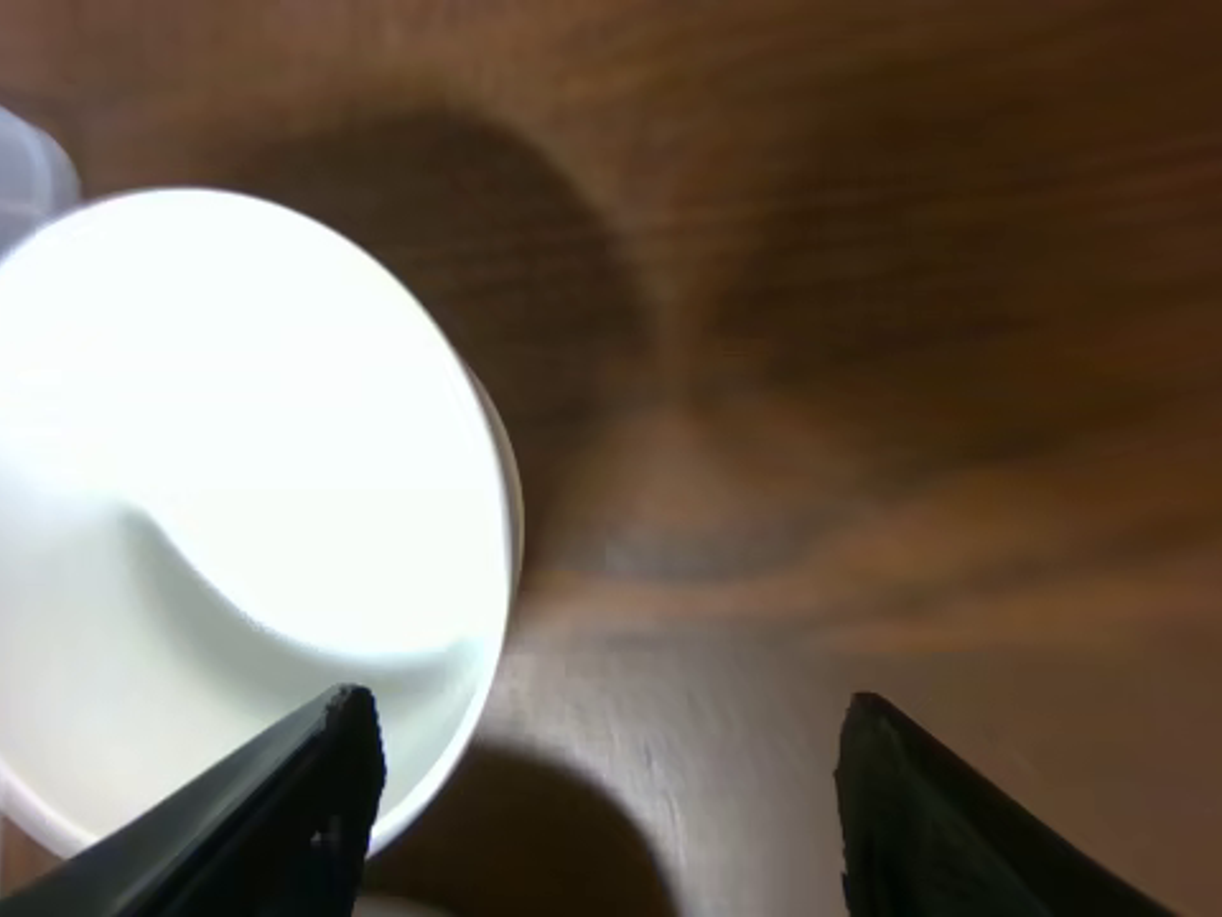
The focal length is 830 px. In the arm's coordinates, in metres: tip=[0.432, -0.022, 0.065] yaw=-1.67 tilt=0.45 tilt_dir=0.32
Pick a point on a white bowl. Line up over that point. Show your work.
White bowl: pixel (207, 500)
Where the gripper would land: (671, 620)
Gap right in the image ≈ -0.107 m
Gap up in the image ≈ 0.023 m
Image right, in the arm's axes = (cos(yaw), sin(yaw)) = (cos(-1.67), sin(-1.67)) = (-0.099, -0.995)
Image up, in the arm's axes = (-sin(yaw), cos(yaw)) = (0.995, -0.099)
Move = gap right × image right + gap up × image up = -0.107 × (-0.099, -0.995) + 0.023 × (0.995, -0.099) = (0.033, 0.104) m
Goal = tip + move = (0.432, -0.022) + (0.033, 0.104) = (0.465, 0.082) m
Distance to move = √(0.033² + 0.104²) = 0.109 m
Lined up before moving (within 0.02 m)? 0.109 ≥ 0.02, so no
